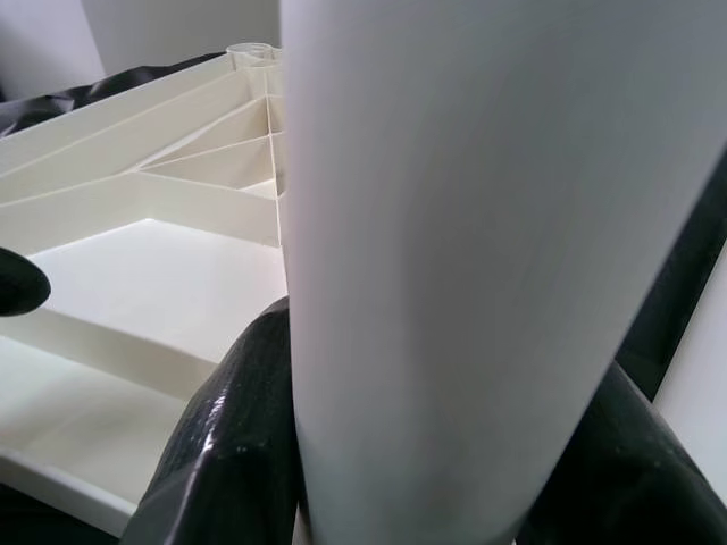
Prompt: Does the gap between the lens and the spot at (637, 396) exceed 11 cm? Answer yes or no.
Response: no

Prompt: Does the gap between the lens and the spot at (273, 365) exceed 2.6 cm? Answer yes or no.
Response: yes

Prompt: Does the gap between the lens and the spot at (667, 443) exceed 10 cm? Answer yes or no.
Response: no

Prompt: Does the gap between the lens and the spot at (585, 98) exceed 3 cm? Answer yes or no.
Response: yes

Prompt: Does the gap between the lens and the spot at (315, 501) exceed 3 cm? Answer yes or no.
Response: yes

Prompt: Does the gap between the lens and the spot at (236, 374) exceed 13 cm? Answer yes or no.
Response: no

